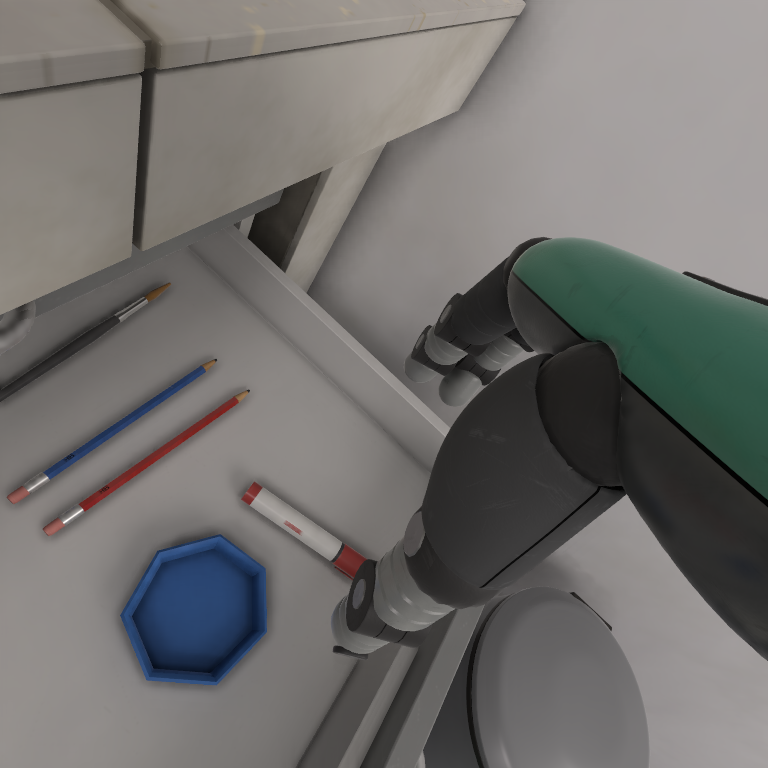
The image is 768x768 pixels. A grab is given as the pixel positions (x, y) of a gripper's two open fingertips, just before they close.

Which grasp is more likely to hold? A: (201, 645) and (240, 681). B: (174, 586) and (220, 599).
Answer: A

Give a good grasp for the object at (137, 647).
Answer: [[188, 698], [265, 565]]

